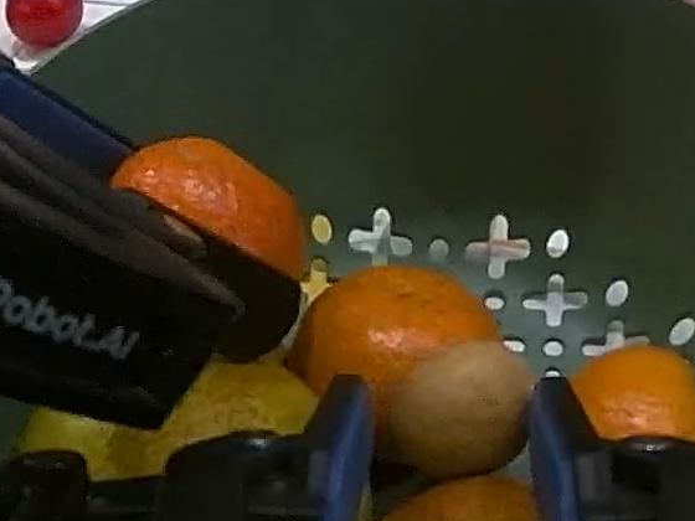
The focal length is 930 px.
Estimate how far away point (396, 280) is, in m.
0.204
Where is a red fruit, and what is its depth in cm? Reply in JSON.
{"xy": [42, 11], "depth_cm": 31.7}
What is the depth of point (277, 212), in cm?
17.6
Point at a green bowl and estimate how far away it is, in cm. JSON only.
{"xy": [552, 129], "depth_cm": 23.1}
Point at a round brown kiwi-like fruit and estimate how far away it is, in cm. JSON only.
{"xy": [456, 414], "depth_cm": 13.1}
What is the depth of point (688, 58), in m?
0.202
